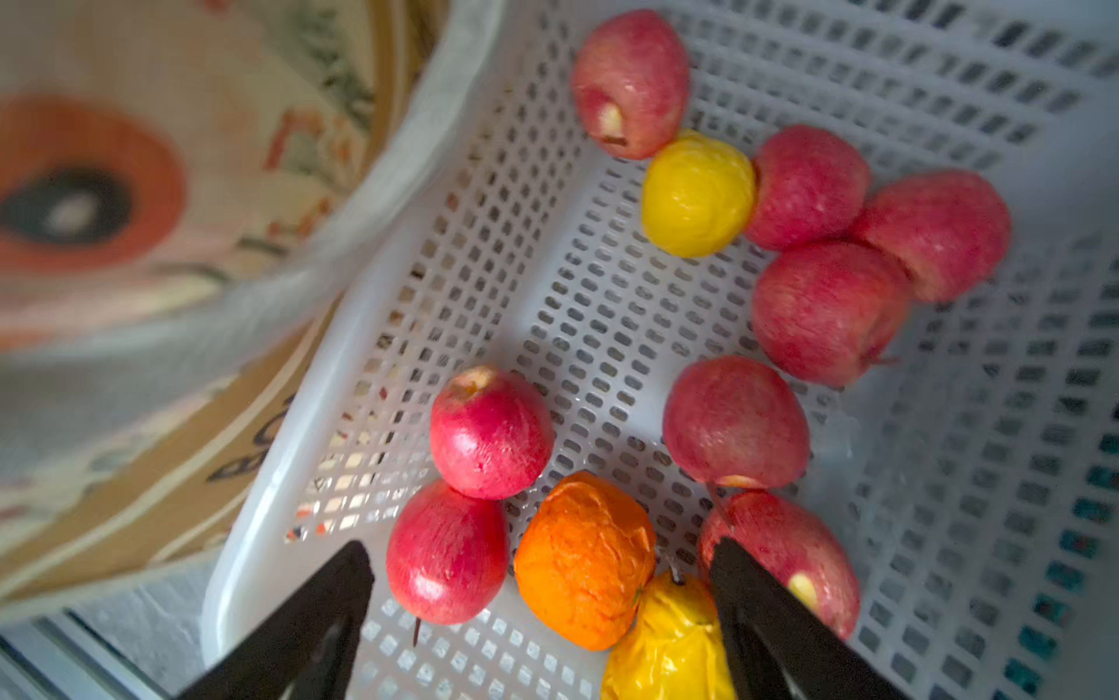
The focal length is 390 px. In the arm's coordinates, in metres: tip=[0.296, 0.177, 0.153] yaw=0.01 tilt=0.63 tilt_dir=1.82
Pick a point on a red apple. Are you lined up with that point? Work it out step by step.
Red apple: pixel (736, 426)
Where the gripper would land, going straight down: (571, 483)
Offset right in the picture ≈ 0.069 m
Offset up in the picture ≈ 0.026 m
Picture right, in the arm's axes = (cos(yaw), sin(yaw)) = (cos(0.01), sin(0.01)) = (1.000, 0.010)
Picture up, in the arm's axes = (-sin(yaw), cos(yaw)) = (-0.010, 1.000)
Move = offset right × picture right + offset up × picture up = 0.069 × (1.000, 0.010) + 0.026 × (-0.010, 1.000) = (0.069, 0.027) m
Goal = tip + move = (0.296, 0.177) + (0.069, 0.027) = (0.365, 0.204) m
Distance to move = √(0.069² + 0.027²) = 0.074 m
Lined up (within 0.02 m)? 0.074 ≥ 0.02, so no
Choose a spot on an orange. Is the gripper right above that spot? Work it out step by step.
Orange: pixel (584, 562)
Where the gripper would land, going straight down: (571, 483)
Offset right in the picture ≈ 0.007 m
Offset up in the picture ≈ -0.025 m
Picture right, in the arm's axes = (cos(yaw), sin(yaw)) = (cos(0.01), sin(0.01)) = (1.000, 0.010)
Picture up, in the arm's axes = (-sin(yaw), cos(yaw)) = (-0.010, 1.000)
Move = offset right × picture right + offset up × picture up = 0.007 × (1.000, 0.010) + (-0.025) × (-0.010, 1.000) = (0.007, -0.025) m
Goal = tip + move = (0.296, 0.177) + (0.007, -0.025) = (0.303, 0.152) m
Distance to move = √(0.007² + (-0.025)²) = 0.026 m
Lined up (within 0.02 m)? 0.026 ≥ 0.02, so no
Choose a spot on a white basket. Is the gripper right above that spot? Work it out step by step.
White basket: pixel (961, 482)
Where the gripper would land, going straight down: (571, 483)
Offset right in the picture ≈ 0.156 m
Offset up in the picture ≈ 0.005 m
Picture right, in the arm's axes = (cos(yaw), sin(yaw)) = (cos(0.01), sin(0.01)) = (1.000, 0.010)
Picture up, in the arm's axes = (-sin(yaw), cos(yaw)) = (-0.010, 1.000)
Move = offset right × picture right + offset up × picture up = 0.156 × (1.000, 0.010) + 0.005 × (-0.010, 1.000) = (0.156, 0.007) m
Goal = tip + move = (0.296, 0.177) + (0.156, 0.007) = (0.452, 0.184) m
Distance to move = √(0.156² + 0.007²) = 0.156 m
Lined up (within 0.02 m)? 0.156 ≥ 0.02, so no
